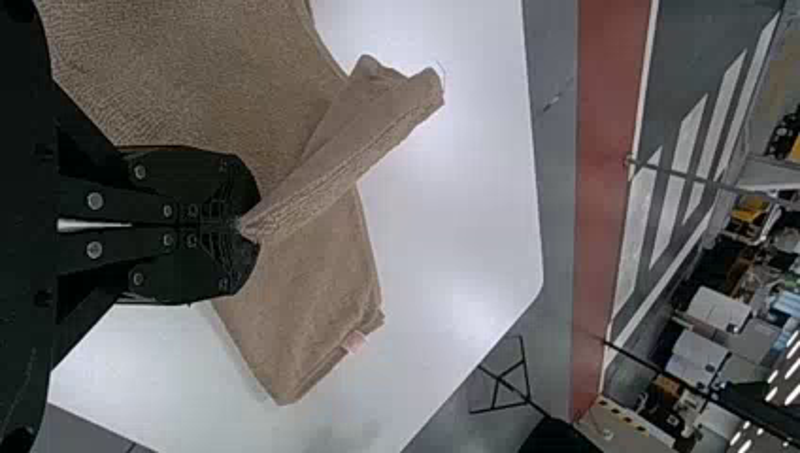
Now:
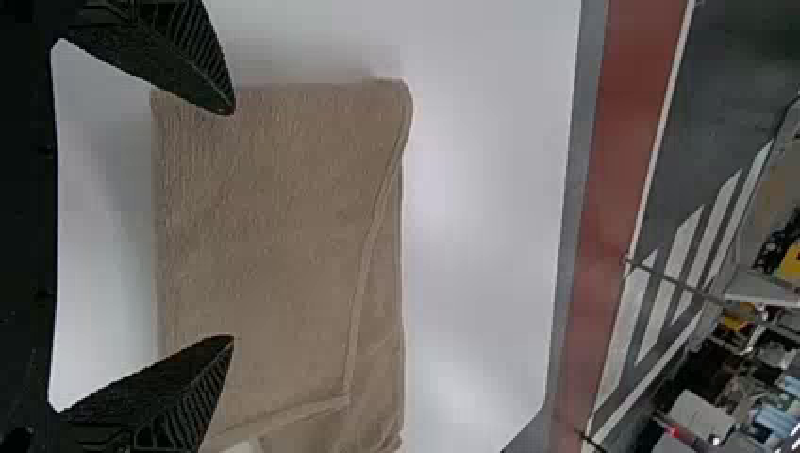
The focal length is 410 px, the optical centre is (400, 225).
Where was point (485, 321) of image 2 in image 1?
[456, 186]
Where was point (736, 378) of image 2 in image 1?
[752, 268]
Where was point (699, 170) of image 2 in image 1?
[699, 56]
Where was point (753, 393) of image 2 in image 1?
[769, 280]
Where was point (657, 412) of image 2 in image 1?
[675, 312]
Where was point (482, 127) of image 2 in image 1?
out of view
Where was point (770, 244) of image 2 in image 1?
[781, 129]
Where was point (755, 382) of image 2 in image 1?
[771, 269]
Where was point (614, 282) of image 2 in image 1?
[619, 185]
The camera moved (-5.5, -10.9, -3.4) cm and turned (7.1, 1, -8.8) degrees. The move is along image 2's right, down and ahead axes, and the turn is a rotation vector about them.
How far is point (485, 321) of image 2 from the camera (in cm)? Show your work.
Same point in image 1: (456, 186)
Lens distortion: small
With the camera's turn undone = (456, 186) rotated by (-7.1, -1, 8.8) degrees = (450, 245)
Shift in y = 245 - 321 = -76 px
Pixels from centre = 245 - 225 = 20 px
Depth = (focal length * move down - pixels from centre * move ahead) / shift = (410 * (-10.9) - 20 * (-3.4)) / (-76) = (-4469 - (-68)) / (-76) = -4401 / (-76) = 57.9 cm
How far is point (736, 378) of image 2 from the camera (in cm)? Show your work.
Same point in image 1: (752, 268)
Lens distortion: small
With the camera's turn undone = (752, 268) rotated by (-7.1, -1, 8.8) degrees = (735, 373)
Shift in y = 373 - 378 = -5 px, too small to triangulate
Depth by eye ~ 794.0 cm
